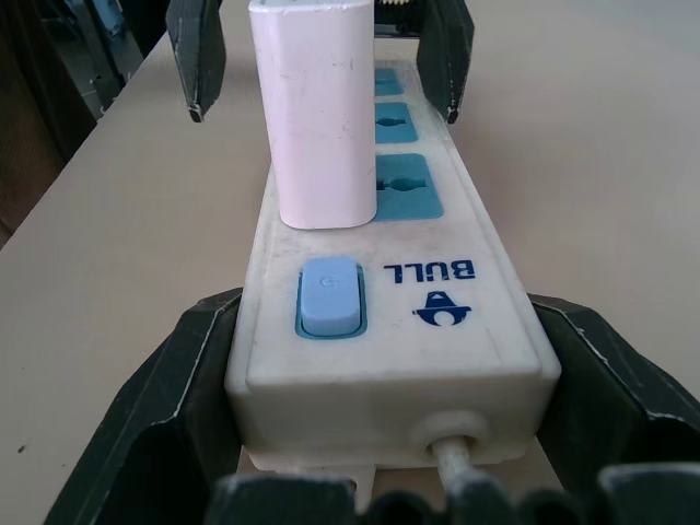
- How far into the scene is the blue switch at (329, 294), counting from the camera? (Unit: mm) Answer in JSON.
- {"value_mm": 77}
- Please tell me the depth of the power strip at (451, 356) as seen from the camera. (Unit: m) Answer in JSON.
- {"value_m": 0.070}
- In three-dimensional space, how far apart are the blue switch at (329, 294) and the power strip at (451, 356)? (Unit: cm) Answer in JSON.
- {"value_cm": 2.3}
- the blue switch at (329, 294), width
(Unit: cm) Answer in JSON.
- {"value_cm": 1.0}
